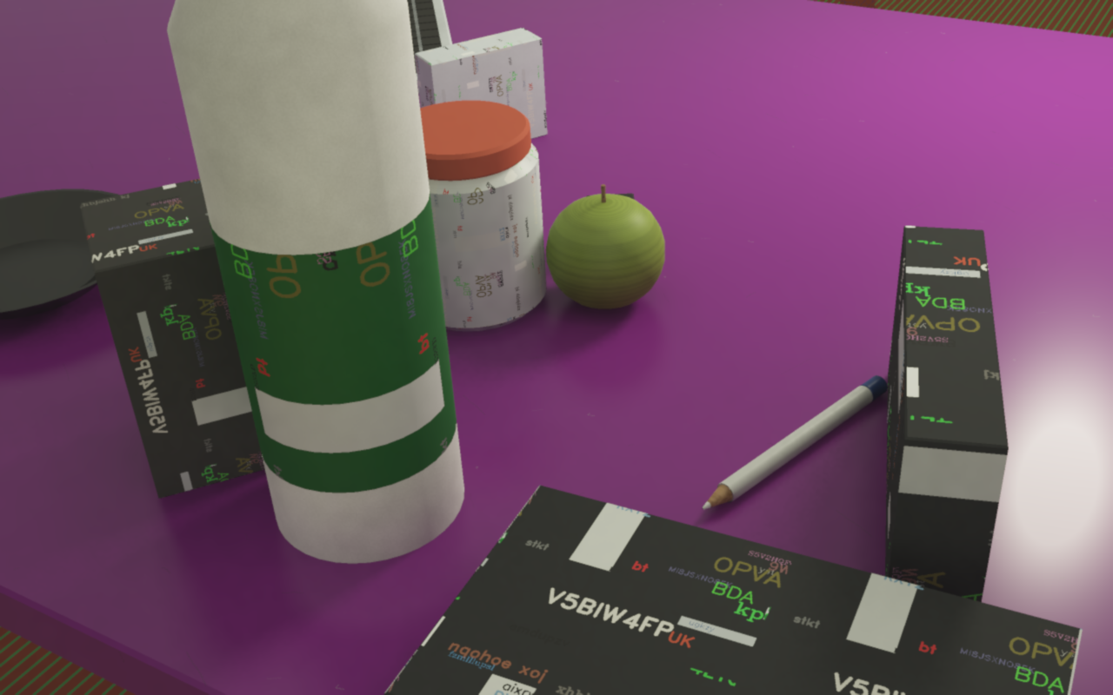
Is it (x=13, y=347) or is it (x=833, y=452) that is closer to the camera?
(x=833, y=452)

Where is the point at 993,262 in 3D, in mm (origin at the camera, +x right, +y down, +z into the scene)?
(257, -50, 753)

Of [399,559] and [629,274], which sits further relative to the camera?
[629,274]

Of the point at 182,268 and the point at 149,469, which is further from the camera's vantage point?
the point at 149,469

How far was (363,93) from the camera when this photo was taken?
17.95 inches

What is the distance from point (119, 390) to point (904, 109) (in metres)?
0.593

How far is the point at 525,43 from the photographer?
89.8cm

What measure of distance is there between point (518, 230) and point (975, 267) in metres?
0.240

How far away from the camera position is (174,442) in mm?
595

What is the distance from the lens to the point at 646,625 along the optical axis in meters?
0.469

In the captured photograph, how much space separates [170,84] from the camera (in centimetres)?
106.9

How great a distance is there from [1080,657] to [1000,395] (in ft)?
0.349

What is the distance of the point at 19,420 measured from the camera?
66.8 cm

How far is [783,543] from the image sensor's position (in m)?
0.560

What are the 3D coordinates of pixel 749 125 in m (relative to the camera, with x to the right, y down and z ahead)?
(0.141, -0.163, 0.938)

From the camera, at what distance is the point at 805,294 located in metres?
0.735

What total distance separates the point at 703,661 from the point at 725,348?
0.266m
